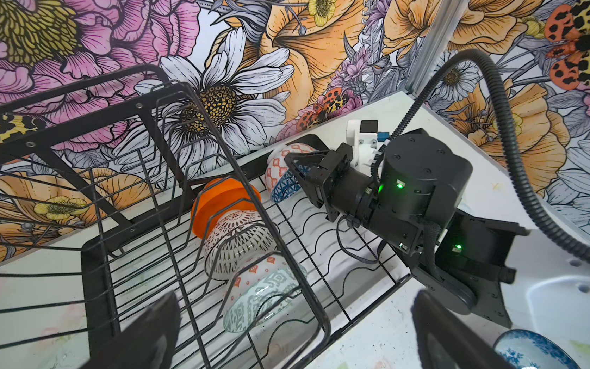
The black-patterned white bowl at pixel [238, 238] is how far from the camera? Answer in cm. 30.8 cm
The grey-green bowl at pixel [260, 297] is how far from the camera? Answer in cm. 28.5 cm
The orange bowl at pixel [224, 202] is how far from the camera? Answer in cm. 34.6 cm
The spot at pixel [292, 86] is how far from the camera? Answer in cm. 47.0 cm
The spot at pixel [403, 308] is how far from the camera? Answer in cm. 37.4 cm
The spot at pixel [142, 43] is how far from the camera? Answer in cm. 29.8 cm
